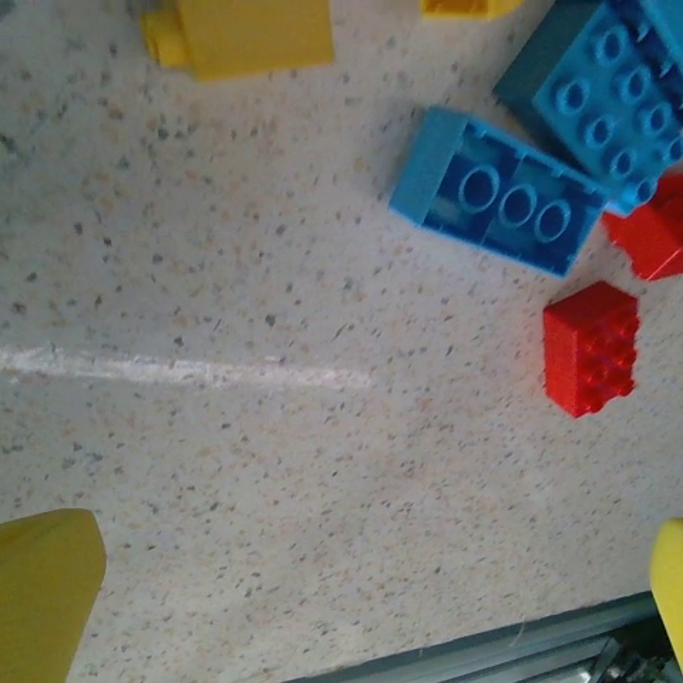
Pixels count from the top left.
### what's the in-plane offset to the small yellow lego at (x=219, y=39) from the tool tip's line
left 1 in, then up 3 in

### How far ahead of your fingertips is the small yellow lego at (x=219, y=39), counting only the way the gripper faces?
2 in

